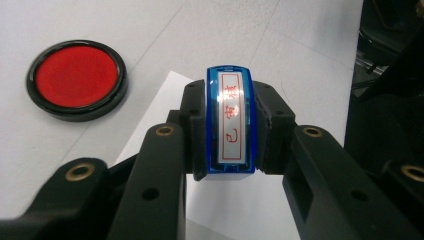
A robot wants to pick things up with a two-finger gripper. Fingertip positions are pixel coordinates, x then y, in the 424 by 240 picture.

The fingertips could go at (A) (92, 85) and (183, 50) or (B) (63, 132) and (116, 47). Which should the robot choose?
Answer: B

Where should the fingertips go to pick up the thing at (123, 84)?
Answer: [[20, 109], [134, 59]]

